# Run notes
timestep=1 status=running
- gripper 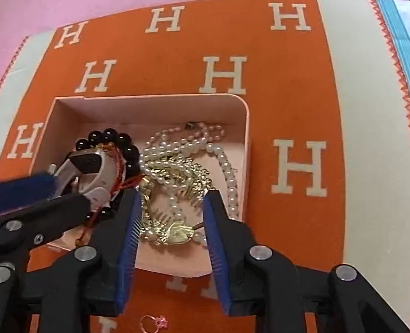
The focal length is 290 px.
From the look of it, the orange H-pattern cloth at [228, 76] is 31cm from the camera.
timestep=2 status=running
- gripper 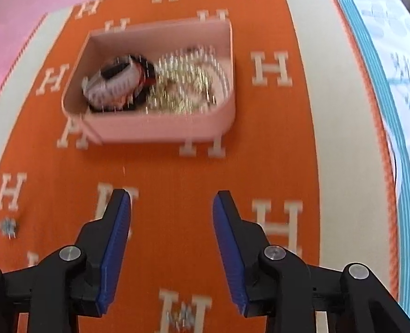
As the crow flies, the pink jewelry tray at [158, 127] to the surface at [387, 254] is 29cm.
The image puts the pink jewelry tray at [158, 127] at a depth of 31cm.
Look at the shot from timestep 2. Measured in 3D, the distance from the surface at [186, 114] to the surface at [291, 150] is 12cm.
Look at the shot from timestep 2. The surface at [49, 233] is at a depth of 31cm.
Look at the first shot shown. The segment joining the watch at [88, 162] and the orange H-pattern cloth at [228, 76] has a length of 18cm.
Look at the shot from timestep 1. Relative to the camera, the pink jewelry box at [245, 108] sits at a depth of 24cm.
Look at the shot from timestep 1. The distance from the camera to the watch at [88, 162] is 27cm.
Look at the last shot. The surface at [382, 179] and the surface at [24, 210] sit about 44cm from each other.
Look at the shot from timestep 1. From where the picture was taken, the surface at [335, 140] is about 26cm away.
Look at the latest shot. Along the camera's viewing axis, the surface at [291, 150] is 31cm out.
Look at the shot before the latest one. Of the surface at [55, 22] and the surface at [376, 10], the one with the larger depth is the surface at [55, 22].
